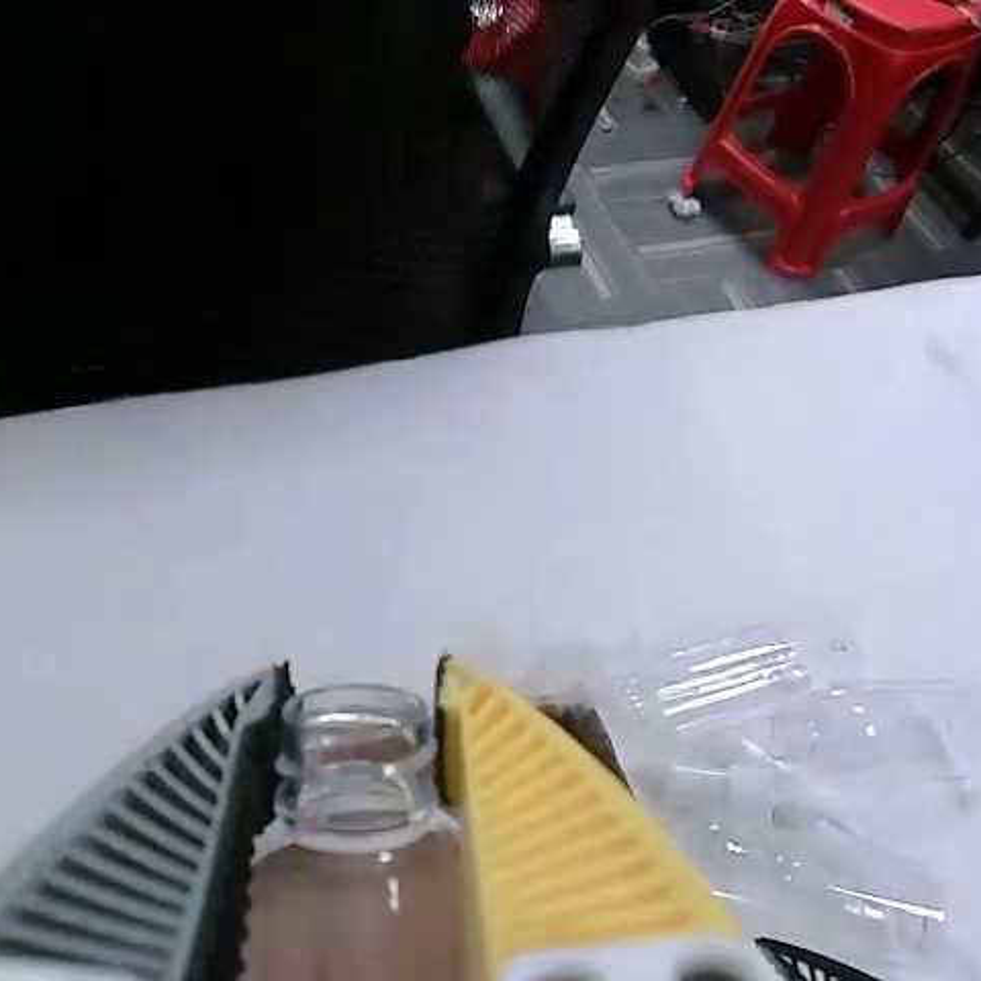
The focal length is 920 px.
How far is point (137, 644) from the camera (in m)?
0.40
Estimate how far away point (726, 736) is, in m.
0.41
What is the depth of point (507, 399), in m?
0.51
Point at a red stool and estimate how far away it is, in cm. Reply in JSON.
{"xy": [879, 45], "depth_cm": 156.0}
